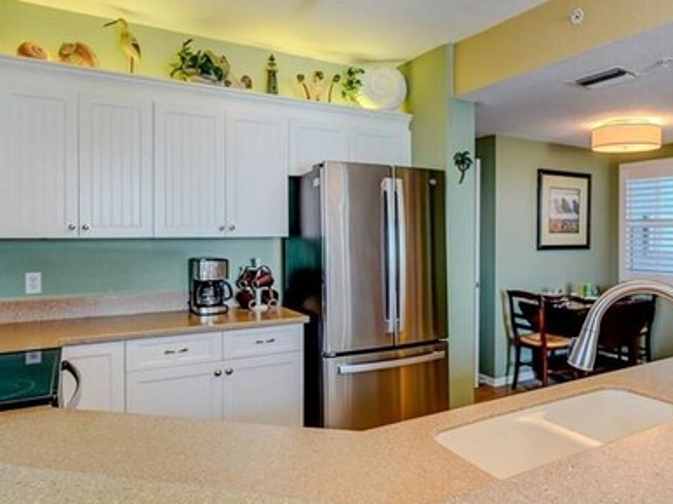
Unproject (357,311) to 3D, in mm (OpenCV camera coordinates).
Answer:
(136, 341, 2936)

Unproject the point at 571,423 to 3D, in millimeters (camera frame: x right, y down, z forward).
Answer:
(700, 510, 1431)

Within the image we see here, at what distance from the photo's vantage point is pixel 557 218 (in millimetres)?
4844

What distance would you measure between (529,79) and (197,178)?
2030 millimetres

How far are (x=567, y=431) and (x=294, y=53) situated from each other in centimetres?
309

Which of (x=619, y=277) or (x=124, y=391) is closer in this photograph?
(x=124, y=391)

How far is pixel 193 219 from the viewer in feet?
10.3

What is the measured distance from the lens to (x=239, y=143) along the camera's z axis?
10.6 ft

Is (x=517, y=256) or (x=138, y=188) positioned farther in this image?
(x=517, y=256)

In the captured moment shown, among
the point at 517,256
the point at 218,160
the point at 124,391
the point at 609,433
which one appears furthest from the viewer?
the point at 517,256

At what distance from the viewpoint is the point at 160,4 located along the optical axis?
116 inches

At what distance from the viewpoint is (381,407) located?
3.00m

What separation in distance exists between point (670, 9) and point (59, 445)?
2.54 meters

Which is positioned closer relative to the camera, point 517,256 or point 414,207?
point 414,207

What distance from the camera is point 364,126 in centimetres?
351

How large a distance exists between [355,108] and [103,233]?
170 centimetres

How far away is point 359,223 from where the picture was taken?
9.66 ft

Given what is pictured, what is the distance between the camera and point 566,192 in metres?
4.89

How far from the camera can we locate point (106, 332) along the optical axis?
2.69 meters

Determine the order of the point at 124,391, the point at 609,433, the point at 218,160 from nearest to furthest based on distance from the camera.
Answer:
the point at 609,433, the point at 124,391, the point at 218,160

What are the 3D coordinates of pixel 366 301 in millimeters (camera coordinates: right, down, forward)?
(187, 284, 2956)

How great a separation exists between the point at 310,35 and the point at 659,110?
8.20ft

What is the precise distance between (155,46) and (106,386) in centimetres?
200
